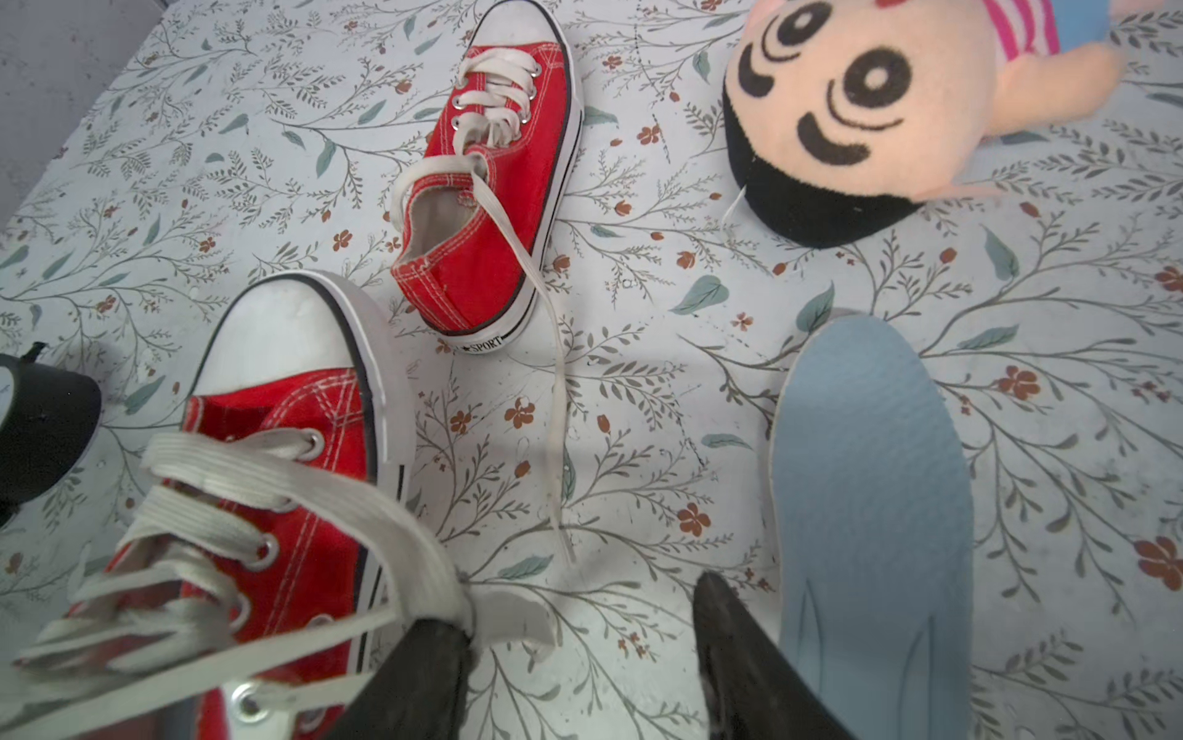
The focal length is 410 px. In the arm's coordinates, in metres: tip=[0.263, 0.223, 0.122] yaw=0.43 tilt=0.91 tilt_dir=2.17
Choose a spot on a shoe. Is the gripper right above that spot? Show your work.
Shoe: at (236, 605)
Where the gripper would land: (638, 581)
Offset right in the image ~ -0.112 m
Offset up in the image ~ -0.005 m
Image right, in the arm's axes = (cos(yaw), sin(yaw)) = (cos(0.43), sin(0.43)) = (0.909, 0.417)
Image up, in the arm's axes = (-sin(yaw), cos(yaw)) = (-0.417, 0.909)
Move = offset right * image right + offset up * image up = -0.112 * (0.909, 0.417) + (-0.005) * (-0.417, 0.909) = (-0.100, -0.051) m
Target = tip + move = (0.263, 0.223) + (-0.100, -0.051) = (0.163, 0.172) m
Distance to move = sqrt((-0.100)**2 + (-0.051)**2) = 0.112 m
Lined up (within 0.02 m)? 0.112 >= 0.02, so no
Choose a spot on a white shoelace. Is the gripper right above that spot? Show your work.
White shoelace: at (507, 65)
Where the gripper would land: (638, 581)
Offset right in the image ~ -0.066 m
Offset up in the image ~ 0.280 m
Image right, in the arm's axes = (cos(yaw), sin(yaw)) = (cos(0.43), sin(0.43)) = (0.909, 0.417)
Image up, in the arm's axes = (-sin(yaw), cos(yaw)) = (-0.417, 0.909)
Move = offset right * image right + offset up * image up = -0.066 * (0.909, 0.417) + 0.280 * (-0.417, 0.909) = (-0.177, 0.227) m
Target = tip + move = (0.263, 0.223) + (-0.177, 0.227) = (0.086, 0.450) m
Distance to move = sqrt((-0.177)**2 + 0.227**2) = 0.288 m
Lined up (within 0.02 m)? 0.288 >= 0.02, so no
